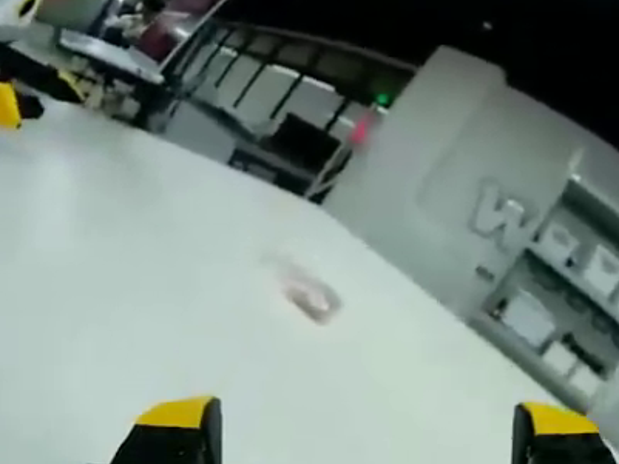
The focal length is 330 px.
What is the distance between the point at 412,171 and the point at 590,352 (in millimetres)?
2232

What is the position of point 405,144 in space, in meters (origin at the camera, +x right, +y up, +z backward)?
(0.859, 0.822, -2.843)

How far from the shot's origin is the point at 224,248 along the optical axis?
1.432 ft

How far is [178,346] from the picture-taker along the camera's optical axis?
0.735ft

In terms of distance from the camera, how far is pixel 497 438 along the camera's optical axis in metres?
0.334

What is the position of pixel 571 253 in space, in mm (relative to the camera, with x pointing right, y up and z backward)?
(1740, -118, -1668)

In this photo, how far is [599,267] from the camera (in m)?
1.386

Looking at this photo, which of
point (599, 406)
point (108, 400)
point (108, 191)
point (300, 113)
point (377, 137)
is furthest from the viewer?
point (300, 113)

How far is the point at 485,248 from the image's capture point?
2.428 metres

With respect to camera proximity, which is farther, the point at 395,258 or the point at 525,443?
the point at 395,258

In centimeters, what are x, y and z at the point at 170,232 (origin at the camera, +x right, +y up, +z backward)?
(-17.3, 0.2, -38.0)

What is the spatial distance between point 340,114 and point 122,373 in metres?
4.261

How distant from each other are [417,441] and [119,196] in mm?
445

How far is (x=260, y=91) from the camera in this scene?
488.4cm

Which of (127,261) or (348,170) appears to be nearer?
(127,261)

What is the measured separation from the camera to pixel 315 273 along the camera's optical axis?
0.559m

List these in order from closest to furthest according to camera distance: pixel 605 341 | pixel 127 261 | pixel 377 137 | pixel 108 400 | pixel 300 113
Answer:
pixel 108 400
pixel 127 261
pixel 605 341
pixel 377 137
pixel 300 113

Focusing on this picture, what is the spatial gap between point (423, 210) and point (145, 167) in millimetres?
2589

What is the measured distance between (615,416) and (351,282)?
1.058 m

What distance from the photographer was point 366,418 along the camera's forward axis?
10.39 inches

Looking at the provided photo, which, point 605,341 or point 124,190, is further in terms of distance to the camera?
point 605,341

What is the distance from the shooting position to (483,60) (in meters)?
2.544

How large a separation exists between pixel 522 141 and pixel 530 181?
394 millimetres
